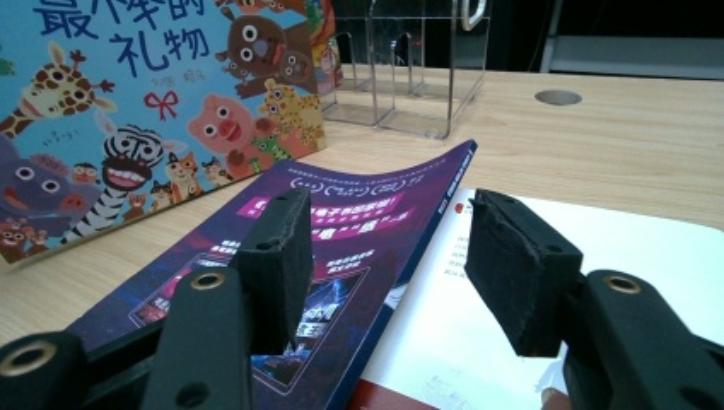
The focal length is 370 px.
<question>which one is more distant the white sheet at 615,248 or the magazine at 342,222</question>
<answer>the magazine</answer>
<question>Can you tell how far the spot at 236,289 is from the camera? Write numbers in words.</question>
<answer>seven centimetres</answer>
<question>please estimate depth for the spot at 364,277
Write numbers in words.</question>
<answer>eighteen centimetres</answer>
